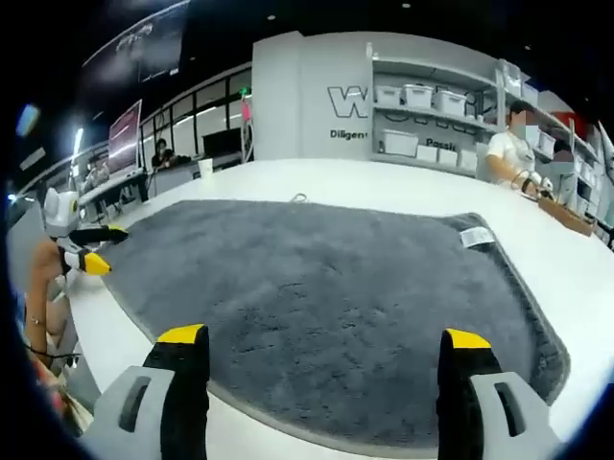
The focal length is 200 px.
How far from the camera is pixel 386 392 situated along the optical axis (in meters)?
0.10

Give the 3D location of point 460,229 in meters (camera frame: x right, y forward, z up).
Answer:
(0.230, 0.268, 0.015)

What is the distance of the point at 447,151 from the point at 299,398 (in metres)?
2.55

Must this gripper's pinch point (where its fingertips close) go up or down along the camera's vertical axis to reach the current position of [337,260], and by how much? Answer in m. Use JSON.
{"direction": "up", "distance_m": 0.031}

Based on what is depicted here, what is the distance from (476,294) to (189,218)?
1.587 ft

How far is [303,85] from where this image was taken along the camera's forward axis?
7.195ft

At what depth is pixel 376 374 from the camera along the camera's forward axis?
108mm

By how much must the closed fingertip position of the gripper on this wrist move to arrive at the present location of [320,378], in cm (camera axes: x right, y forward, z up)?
(-0.9, -1.8, -3.5)

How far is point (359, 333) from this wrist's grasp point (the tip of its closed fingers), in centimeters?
3.0

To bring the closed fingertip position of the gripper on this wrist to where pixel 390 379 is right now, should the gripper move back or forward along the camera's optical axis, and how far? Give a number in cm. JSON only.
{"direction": "back", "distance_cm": 2.5}

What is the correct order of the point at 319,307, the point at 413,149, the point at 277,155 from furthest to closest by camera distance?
the point at 277,155 → the point at 413,149 → the point at 319,307

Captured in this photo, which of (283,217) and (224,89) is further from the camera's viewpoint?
(224,89)

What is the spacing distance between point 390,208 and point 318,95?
264.8 centimetres

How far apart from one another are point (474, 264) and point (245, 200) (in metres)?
0.44

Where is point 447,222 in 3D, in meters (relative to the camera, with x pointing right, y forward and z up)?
(0.221, 0.296, 0.027)

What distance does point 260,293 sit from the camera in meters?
0.18

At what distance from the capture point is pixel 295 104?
7.448 ft

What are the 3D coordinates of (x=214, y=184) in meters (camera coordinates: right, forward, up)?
(-0.380, 0.659, 0.200)

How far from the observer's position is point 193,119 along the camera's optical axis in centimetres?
327.9

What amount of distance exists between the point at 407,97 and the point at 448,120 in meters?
0.91

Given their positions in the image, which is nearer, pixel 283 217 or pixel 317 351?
pixel 317 351

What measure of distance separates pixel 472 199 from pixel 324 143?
2.42 meters

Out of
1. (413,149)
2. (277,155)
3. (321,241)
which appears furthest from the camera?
(277,155)

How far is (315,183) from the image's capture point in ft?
1.86

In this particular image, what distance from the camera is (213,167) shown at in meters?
2.21

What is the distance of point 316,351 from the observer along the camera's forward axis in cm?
12.8
